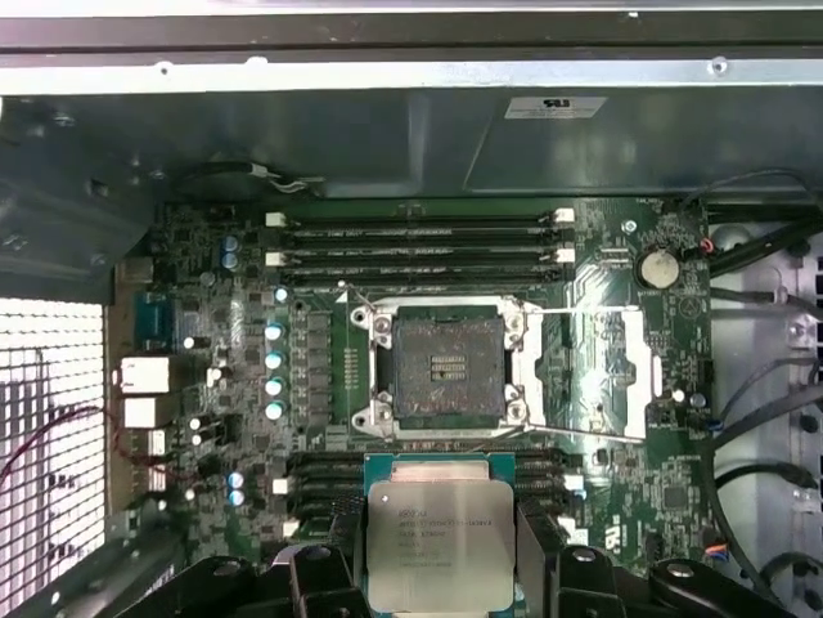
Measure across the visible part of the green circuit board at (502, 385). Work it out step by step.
Real span ≈ 27.2 cm
Endpoints: (205, 385), (711, 385)
Apparent span = 711 - 205 = 506 px
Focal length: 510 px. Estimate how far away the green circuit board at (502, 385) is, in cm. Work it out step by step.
Depth = focal length * real span / apparent span = 510 * 27.2 / 506 = 27.4 cm
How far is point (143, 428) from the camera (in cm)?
24.8
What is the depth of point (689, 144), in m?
0.200
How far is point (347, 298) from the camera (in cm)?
27.4
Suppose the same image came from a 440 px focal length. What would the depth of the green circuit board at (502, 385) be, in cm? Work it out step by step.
Depth = focal length * real span / apparent span = 440 * 27.2 / 506 = 23.7 cm
